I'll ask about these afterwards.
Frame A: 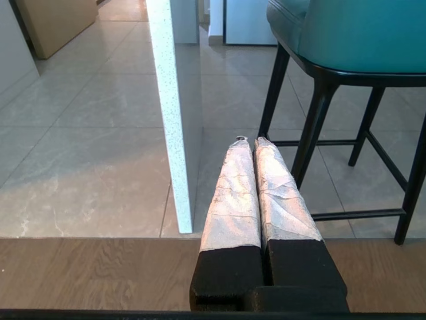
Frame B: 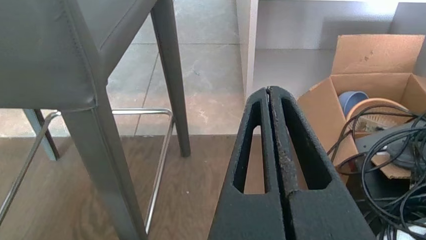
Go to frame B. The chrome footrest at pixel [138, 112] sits 1115 millimetres from the camera.
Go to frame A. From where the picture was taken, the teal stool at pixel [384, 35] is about 441 millimetres away.
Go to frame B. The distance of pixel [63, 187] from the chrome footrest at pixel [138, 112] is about 323 millimetres.
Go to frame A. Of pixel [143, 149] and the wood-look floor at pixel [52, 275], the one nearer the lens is the wood-look floor at pixel [52, 275].
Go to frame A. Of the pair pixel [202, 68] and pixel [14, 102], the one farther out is pixel [202, 68].
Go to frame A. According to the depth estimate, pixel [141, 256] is 847 millimetres from the camera.
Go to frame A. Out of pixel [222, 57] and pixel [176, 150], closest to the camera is pixel [176, 150].
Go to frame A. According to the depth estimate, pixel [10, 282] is 799 millimetres from the camera.
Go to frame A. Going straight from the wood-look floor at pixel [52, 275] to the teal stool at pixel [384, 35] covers 961 millimetres.
